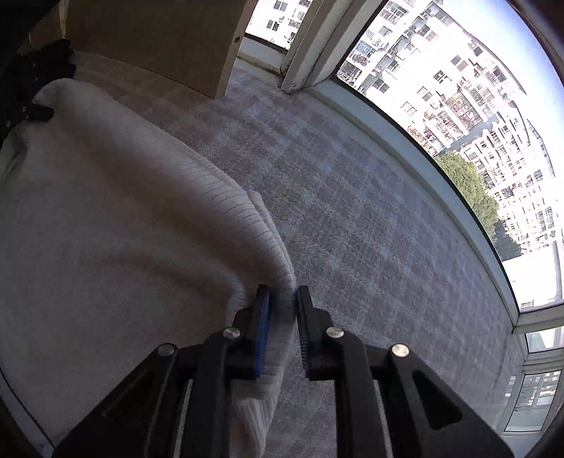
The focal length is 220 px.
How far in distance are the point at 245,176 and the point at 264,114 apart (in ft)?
0.311

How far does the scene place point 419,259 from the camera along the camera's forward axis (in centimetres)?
23.9

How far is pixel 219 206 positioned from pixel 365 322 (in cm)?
17.5

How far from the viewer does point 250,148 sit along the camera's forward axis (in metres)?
0.211

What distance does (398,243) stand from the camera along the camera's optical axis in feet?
0.766

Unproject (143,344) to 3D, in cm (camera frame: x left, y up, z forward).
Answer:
(11.8, -9.3, 14.1)

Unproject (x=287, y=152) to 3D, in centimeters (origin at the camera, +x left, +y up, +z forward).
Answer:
(-0.6, 9.0, 22.3)

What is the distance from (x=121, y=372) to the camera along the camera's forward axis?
0.124 m

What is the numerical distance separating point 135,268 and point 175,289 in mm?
43

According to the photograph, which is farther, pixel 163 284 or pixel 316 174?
pixel 316 174

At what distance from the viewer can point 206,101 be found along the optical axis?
0.213 m

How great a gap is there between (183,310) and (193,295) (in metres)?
0.017

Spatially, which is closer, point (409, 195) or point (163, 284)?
point (163, 284)

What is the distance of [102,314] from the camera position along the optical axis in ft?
0.454

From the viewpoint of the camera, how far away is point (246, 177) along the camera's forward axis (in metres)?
0.200

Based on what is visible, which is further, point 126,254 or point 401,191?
point 401,191

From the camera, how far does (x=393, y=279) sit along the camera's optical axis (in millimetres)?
216
